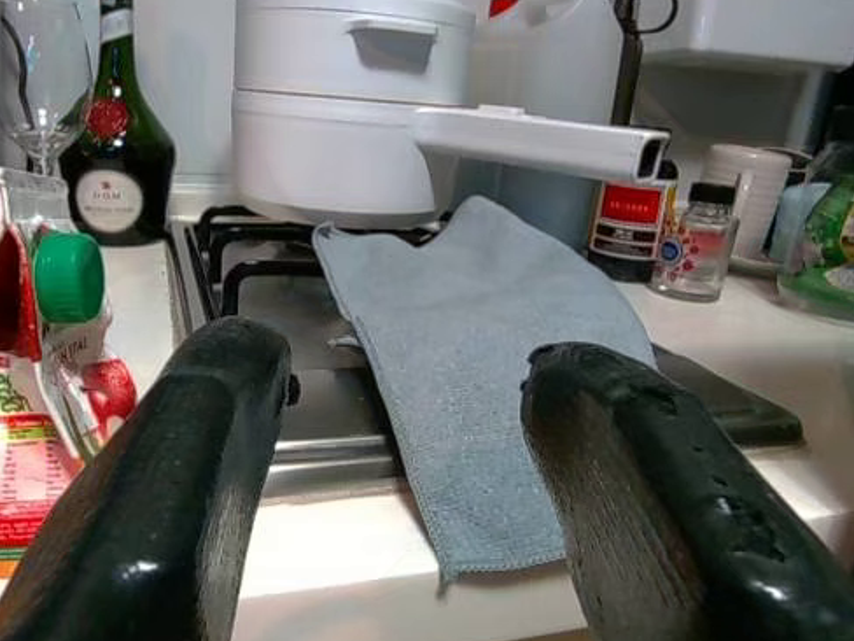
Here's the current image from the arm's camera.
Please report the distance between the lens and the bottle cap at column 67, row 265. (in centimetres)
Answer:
20.6 centimetres
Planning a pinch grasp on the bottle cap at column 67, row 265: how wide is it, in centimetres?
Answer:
2.2 centimetres
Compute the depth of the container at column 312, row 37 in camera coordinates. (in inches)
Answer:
19.2 inches
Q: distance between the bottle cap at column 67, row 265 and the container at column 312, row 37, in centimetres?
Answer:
33.4 centimetres
